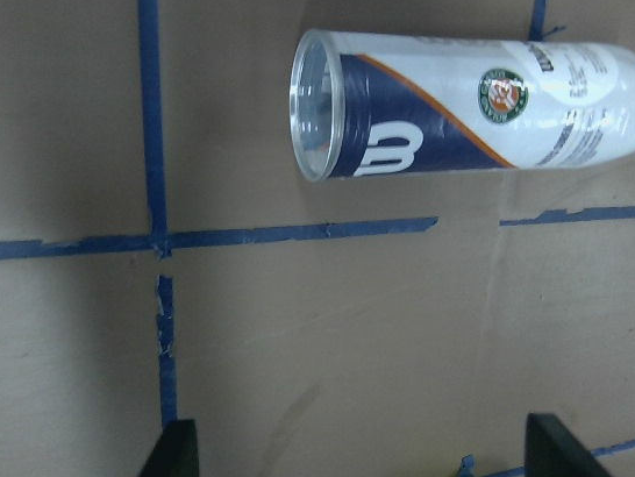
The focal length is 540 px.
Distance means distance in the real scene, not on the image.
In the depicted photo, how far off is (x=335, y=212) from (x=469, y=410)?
0.215m

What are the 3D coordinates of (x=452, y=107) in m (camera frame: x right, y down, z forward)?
(0.068, -0.066, 0.269)

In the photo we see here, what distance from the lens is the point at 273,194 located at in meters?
0.332

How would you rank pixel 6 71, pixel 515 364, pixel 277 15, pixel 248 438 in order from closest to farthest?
pixel 6 71 → pixel 277 15 → pixel 248 438 → pixel 515 364

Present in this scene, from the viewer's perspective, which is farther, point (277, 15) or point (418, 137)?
point (277, 15)

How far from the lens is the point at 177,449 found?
0.129 m

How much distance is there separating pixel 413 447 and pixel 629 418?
0.771ft

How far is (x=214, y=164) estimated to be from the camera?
0.314 m

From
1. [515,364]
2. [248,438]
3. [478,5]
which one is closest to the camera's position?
[478,5]

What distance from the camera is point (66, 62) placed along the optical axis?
27.4cm

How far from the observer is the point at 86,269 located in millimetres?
310

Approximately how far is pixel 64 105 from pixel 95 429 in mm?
202

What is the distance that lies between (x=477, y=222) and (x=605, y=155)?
95 millimetres

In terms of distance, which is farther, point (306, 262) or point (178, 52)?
point (306, 262)

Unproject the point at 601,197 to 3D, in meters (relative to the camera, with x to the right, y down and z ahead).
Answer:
(0.220, -0.032, 0.416)

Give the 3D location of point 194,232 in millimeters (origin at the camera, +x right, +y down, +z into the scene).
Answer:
(-74, -4, 323)

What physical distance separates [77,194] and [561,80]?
27.0 cm

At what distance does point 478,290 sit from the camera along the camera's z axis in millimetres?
406

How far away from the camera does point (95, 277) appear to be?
31.3cm

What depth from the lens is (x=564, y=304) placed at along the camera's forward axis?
0.439 metres

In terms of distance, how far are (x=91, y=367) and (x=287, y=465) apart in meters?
0.163

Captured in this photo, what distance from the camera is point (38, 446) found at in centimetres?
33.4

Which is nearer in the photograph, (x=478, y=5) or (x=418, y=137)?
(x=418, y=137)
